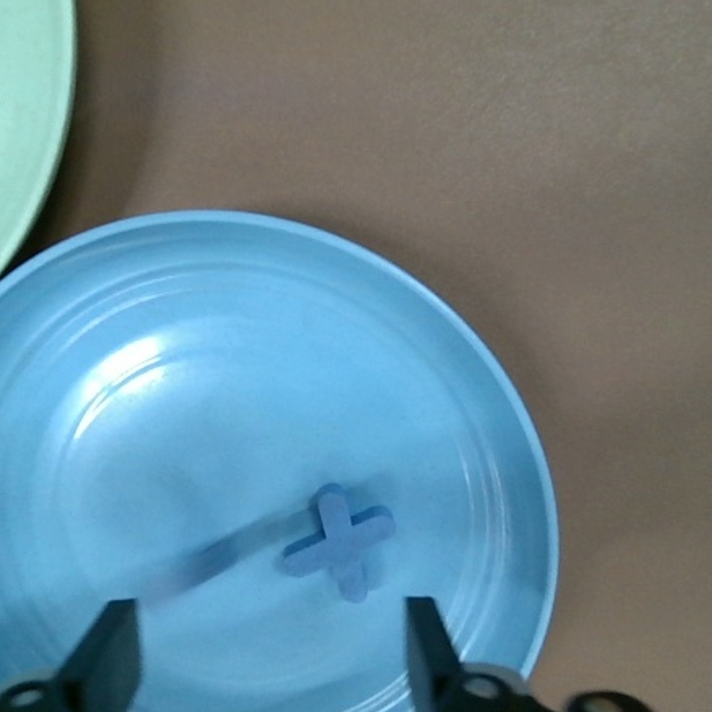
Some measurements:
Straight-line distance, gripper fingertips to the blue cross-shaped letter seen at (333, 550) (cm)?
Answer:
3.5 cm
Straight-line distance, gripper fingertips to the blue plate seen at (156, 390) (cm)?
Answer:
7.9 cm
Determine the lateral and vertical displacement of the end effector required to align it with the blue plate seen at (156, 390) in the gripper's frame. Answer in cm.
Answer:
left: 3.8 cm and up: 5.6 cm
